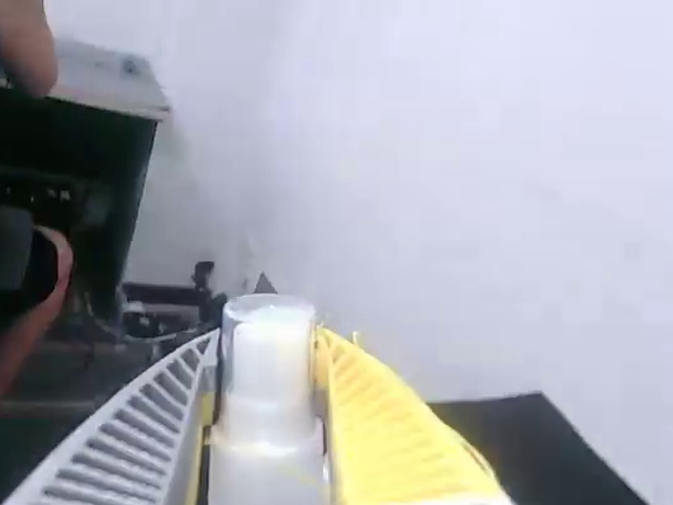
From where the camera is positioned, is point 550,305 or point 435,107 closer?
point 550,305

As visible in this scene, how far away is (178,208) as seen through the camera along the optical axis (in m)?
1.962

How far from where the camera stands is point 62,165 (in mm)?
1749

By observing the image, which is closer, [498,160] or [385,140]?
[498,160]

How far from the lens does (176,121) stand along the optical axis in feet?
6.060

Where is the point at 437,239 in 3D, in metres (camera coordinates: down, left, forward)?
(-0.025, -0.187, 1.077)

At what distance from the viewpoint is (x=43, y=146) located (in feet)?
5.552

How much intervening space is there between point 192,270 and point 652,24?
164.8 cm

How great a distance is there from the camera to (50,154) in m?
1.713

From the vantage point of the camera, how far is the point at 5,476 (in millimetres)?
413

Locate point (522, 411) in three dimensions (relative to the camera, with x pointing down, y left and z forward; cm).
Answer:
(22.1, -25.8, 82.0)

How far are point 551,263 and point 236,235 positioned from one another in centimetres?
125.6

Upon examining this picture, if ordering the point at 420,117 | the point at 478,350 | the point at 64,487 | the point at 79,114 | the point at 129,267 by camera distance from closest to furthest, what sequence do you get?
the point at 64,487, the point at 478,350, the point at 420,117, the point at 79,114, the point at 129,267

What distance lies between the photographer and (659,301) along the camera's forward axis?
2.390 feet

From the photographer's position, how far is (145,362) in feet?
6.461

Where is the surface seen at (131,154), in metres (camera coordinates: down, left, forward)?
(-0.309, 0.646, 1.783)

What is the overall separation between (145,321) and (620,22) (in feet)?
5.742

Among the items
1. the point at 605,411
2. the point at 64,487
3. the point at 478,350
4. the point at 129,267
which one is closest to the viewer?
the point at 64,487

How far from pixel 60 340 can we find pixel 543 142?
5.541ft

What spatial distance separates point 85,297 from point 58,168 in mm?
561

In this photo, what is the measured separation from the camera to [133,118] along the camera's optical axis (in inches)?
66.97

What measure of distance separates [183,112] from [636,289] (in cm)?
147.8

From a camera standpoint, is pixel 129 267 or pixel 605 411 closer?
pixel 605 411
